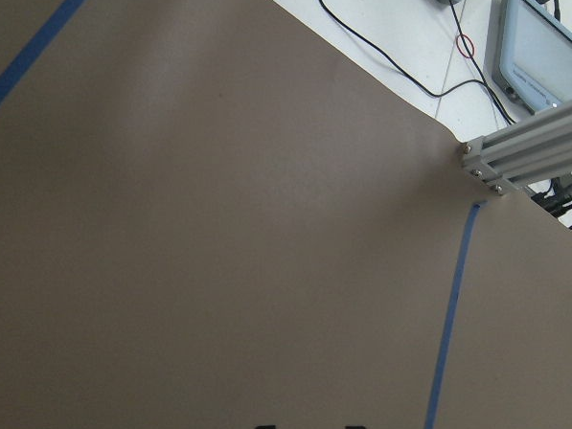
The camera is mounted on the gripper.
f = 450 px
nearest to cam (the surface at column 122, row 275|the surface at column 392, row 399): The surface at column 122, row 275.
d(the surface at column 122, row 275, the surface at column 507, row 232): 0.402 m.
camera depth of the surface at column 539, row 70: 0.763 m.
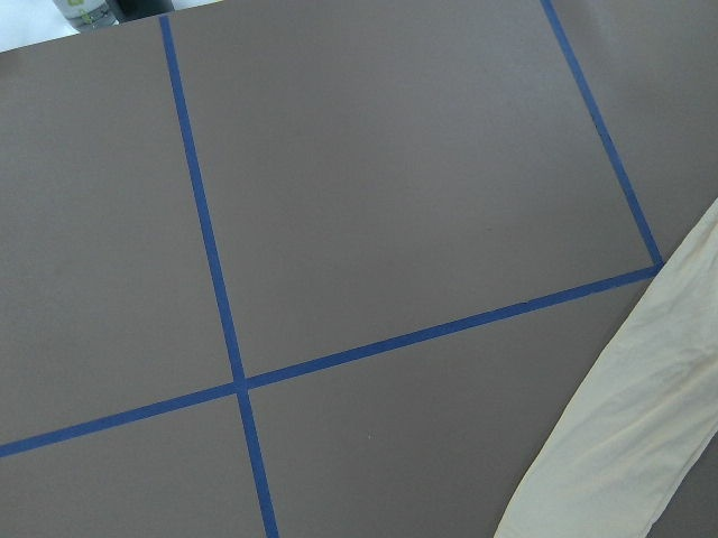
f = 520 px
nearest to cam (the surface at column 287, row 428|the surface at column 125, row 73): The surface at column 287, row 428.
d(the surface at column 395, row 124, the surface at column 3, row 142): 0.393 m.
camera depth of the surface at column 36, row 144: 0.519 m.
